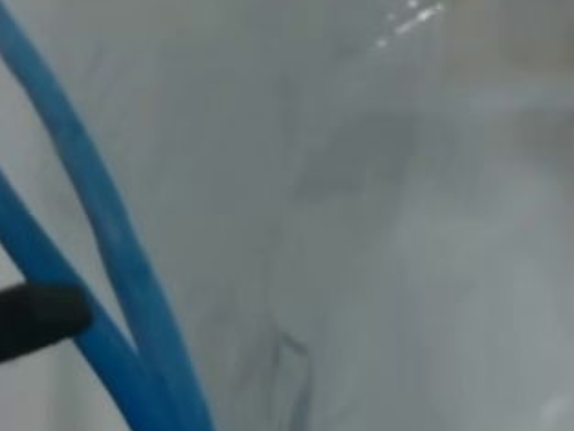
**Question:** What is the distance between the camera and the surface at <547, 76>?
**Answer:** 0.273 m.

**Question:** How far is the bag at <486, 171> from me, looking through this camera?
**Answer:** 0.293 m.

**Question:** Of the surface at <400, 180> and the surface at <63, 375>, which sits deeper in the scene?
**Answer:** The surface at <63, 375>.

**Question:** From the camera's point of view, which is nearer: the surface at <543, 68> or the surface at <347, 140>?
**Answer:** The surface at <543, 68>.

**Question:** What's the depth of the surface at <538, 287> in this frame?
**Answer:** 0.278 m.

**Question:** Find the distance between the surface at <543, 68> and the bag at <486, 171>.
**Answer:** 0.032 m.

